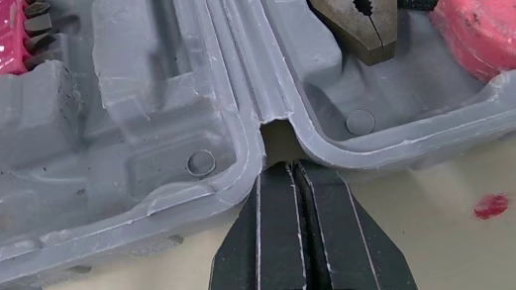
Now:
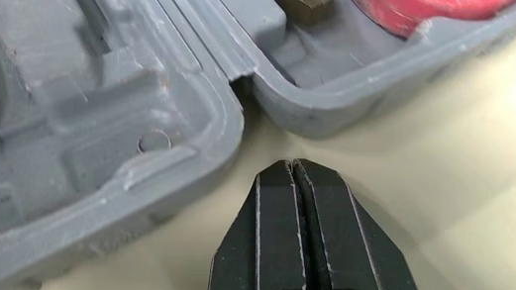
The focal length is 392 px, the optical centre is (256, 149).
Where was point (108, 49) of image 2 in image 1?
[176, 72]
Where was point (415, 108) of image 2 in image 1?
[475, 166]
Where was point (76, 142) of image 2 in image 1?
[138, 153]
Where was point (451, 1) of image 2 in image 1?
out of view
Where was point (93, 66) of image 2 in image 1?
[156, 91]
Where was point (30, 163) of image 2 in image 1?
[101, 166]
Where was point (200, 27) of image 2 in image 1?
[251, 63]
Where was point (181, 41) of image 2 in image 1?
[228, 79]
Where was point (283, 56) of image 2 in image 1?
[338, 93]
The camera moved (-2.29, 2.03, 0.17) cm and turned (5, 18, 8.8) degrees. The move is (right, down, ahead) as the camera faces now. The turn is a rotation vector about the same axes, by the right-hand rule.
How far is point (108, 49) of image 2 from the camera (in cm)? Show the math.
Match in image 1: (176, 72)
Lens distortion: small
Without the rotation = (176, 72) rotated by (-5, -18, -8.8) degrees = (26, 124)
Disparity in x = 26 - 108 = -82 px
Pixels from centre = 26 - 256 = -230 px
Depth = (focal length * move right - pixels from centre * move ahead) / disparity = (392 * (-2.29) - (-230) * 0.17) / (-82) = (-897.68 - (-39.1)) / (-82) = -858.58 / (-82) = 10.5 cm
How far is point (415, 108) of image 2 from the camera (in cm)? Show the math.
Match in image 1: (475, 166)
Lens distortion: small
Without the rotation = (475, 166) rotated by (-5, -18, -8.8) degrees = (337, 175)
Disparity in x = 337 - 415 = -78 px
Pixels from centre = 337 - 256 = 81 px
Depth = (focal length * move right - pixels from centre * move ahead) / disparity = (392 * (-2.29) - 81 * 0.17) / (-78) = (-897.68 - 13.77) / (-78) = -911.45 / (-78) = 11.7 cm
